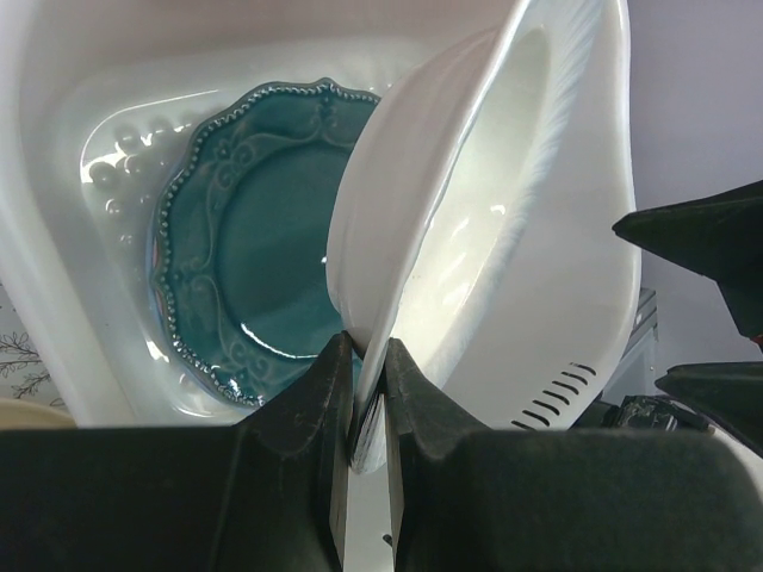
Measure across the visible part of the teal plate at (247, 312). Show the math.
Actual span ≈ 17.5 cm
Edges: (228, 398), (278, 82)
Span in pixels = √((278 - 228)² + (398 - 82)²) = 320 px
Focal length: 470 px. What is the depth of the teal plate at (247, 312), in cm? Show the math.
Distance = focal length · actual span / span in pixels = 470 · 17.5 / 320 = 25.7 cm
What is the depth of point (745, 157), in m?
0.567
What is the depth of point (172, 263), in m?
0.233
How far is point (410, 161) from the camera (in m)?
0.122
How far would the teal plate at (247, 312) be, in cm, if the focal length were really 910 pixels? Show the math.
Distance = focal length · actual span / span in pixels = 910 · 17.5 / 320 = 49.8 cm
